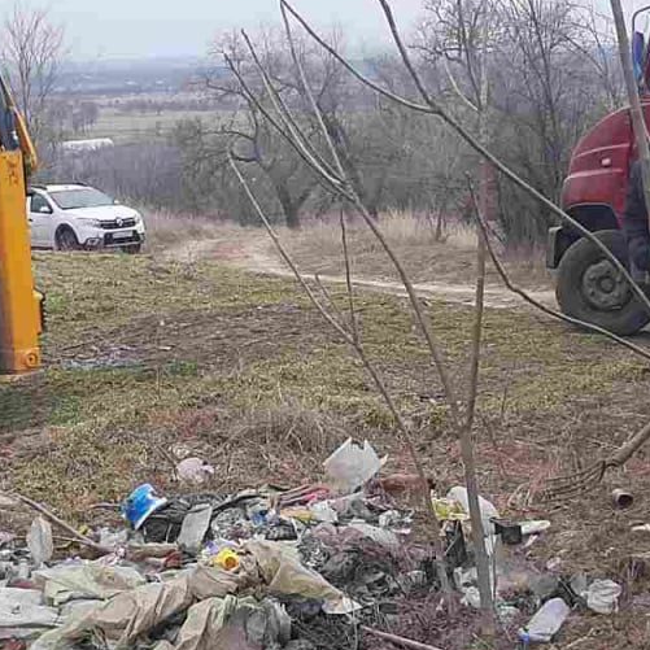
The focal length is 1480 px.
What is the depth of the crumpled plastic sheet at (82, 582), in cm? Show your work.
Opposite edges: (41, 588), (143, 575)
Real size ≈ 36.6 cm
Apparent size = √((143 - 41)² + (588 - 575)²) = 103 px
Depth = focal length × real size / apparent size = 1480 × 36.6 / 103 = 525.9 cm
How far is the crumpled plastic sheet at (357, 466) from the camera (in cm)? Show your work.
Opposite edges: (328, 488), (373, 447)
Real size ≈ 26.0 cm
Apparent size = √((373 - 328)² + (488 - 447)²) = 61 px
Depth = focal length × real size / apparent size = 1480 × 26.0 / 61 = 630.8 cm
